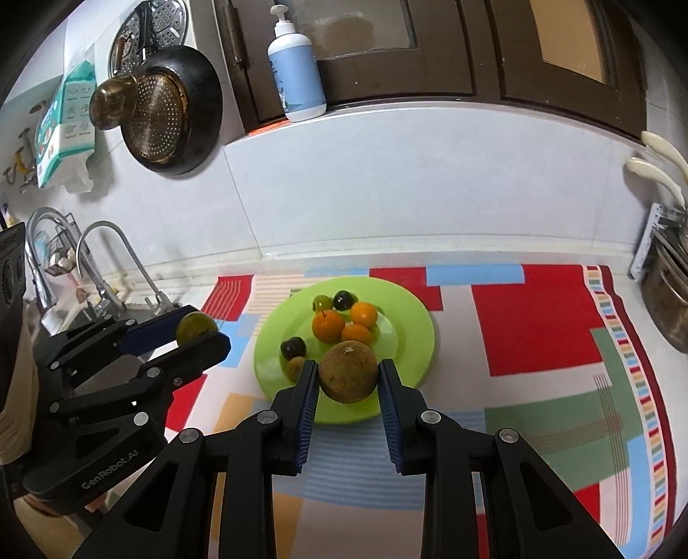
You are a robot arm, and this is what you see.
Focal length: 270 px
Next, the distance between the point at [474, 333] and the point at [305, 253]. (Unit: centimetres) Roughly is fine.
28 centimetres
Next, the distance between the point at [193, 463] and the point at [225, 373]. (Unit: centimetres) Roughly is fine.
30 centimetres
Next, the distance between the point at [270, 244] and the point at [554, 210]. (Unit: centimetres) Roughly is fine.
46 centimetres
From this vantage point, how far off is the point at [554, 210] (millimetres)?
291 millimetres
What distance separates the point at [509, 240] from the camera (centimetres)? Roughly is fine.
34 centimetres
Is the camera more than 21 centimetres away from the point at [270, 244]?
yes
